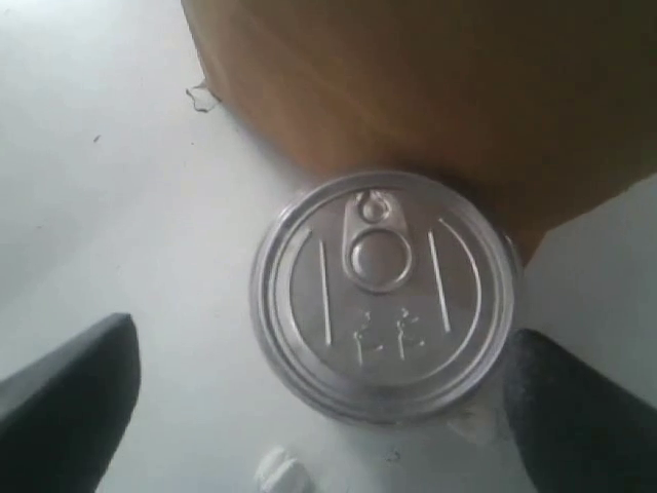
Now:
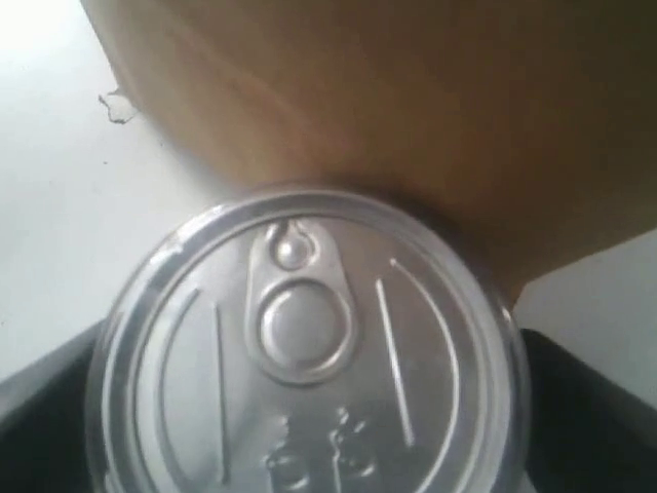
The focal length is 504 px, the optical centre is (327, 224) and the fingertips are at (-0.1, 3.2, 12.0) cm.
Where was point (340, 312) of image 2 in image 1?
[404, 250]
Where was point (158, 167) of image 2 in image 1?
[235, 149]
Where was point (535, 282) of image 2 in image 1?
[545, 242]
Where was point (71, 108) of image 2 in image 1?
[163, 98]
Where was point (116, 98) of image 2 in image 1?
[200, 91]
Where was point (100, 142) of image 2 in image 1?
[187, 126]
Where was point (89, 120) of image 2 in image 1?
[178, 107]
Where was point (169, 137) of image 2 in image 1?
[246, 125]
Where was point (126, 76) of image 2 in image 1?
[219, 72]
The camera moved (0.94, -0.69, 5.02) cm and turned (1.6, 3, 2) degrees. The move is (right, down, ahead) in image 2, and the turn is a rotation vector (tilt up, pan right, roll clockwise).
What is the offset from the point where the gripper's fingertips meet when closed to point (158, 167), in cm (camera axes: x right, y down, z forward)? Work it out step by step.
Match in image 1: (235, 149)
Lens distortion: small
With the camera's turn undone = (235, 149) rotated by (-1.6, -3, -2) degrees = (205, 166)
Shift in x = 205 - 158 = 47 px
Pixels from centre = 205 - 327 = -122 px
Depth = (focal length · move right - pixels from centre · move ahead) / shift = (504 · 0.94 - (-122) · 5.02) / 47 = (473.76 - (-612.44)) / 47 = 1086.2 / 47 = 23.1 cm
Right of the camera = (x - centre x) · depth / focal length = (158 - 327) · 23.1 / 504 = -7.7 cm
Down from the camera = (y - centre y) · depth / focal length = (167 - 224) · 23.1 / 504 = -2.6 cm
From the fingertips = (right, down, depth) - fingertips = (-7.7, -2.6, 23.1) - (-0.1, 3.2, 12.0) = (-7.6, -5.8, 11.1) cm
Between the fingers? no
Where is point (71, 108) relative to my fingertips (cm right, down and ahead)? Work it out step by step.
Match in image 1: (163, 98)
Lens distortion: small
With the camera's turn undone = (163, 98) rotated by (-1.6, -3, -2) degrees = (130, 117)
Shift in x = 130 - 71 = 59 px
Pixels from centre = 130 - 327 = -197 px
Depth = (focal length · move right - pixels from centre · move ahead) / shift = (504 · 0.94 - (-197) · 5.02) / 59 = (473.76 - (-988.94)) / 59 = 1462.7 / 59 = 24.8 cm
Right of the camera ≈ -12.5 cm
Down from the camera ≈ -5.6 cm
From the fingertips = (right, down, depth) - fingertips = (-12.5, -5.6, 24.8) - (-0.1, 3.2, 12.0) = (-12.4, -8.8, 12.8) cm
Between the fingers? no
